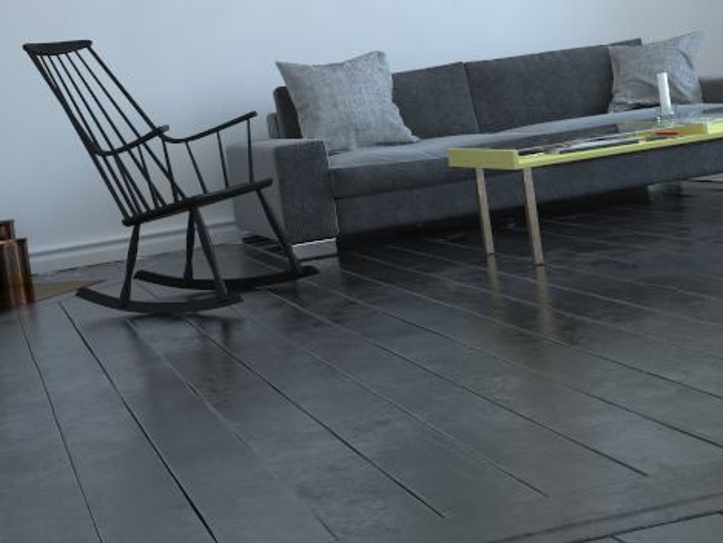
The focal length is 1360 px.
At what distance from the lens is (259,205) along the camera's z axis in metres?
5.93

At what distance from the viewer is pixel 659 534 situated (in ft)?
6.63

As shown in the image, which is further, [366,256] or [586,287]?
[366,256]

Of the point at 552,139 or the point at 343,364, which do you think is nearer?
the point at 343,364

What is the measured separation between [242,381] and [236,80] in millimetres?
3444

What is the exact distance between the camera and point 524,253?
196 inches

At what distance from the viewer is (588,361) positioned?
124 inches

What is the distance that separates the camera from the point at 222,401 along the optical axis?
10.5 ft

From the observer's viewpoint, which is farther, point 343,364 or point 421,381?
point 343,364

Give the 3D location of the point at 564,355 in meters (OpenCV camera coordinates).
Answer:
(0.46, 0.19, 3.24)

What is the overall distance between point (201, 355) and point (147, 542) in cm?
158

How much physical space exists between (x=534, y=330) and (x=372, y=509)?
138cm

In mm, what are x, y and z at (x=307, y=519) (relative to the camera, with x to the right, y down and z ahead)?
(-91, 401, 2268)

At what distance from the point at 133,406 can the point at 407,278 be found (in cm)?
166

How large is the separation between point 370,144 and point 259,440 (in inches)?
135

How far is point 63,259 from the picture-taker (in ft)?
21.0

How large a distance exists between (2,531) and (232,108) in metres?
4.40

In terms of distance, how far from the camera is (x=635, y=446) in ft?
8.07

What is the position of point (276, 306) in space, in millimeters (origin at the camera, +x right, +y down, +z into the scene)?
(-282, 113, 4506)

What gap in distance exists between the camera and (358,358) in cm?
349

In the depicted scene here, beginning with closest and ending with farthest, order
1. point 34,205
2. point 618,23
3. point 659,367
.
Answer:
point 659,367 → point 34,205 → point 618,23

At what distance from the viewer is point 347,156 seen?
5749 mm

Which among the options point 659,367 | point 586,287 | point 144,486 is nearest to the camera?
point 144,486
